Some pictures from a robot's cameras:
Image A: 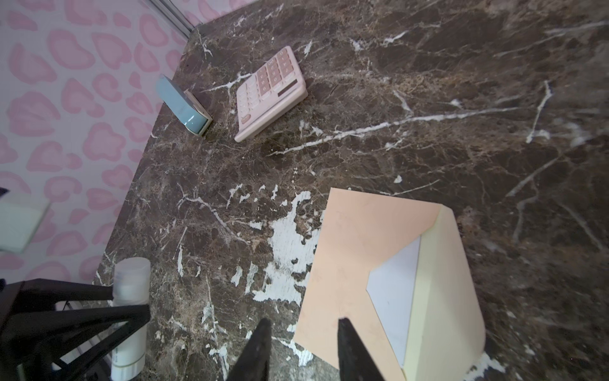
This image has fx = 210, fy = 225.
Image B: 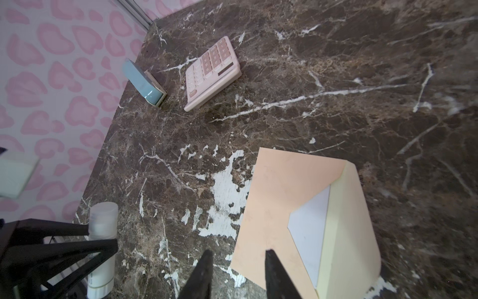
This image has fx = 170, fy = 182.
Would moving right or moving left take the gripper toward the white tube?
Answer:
left
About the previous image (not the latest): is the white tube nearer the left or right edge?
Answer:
left
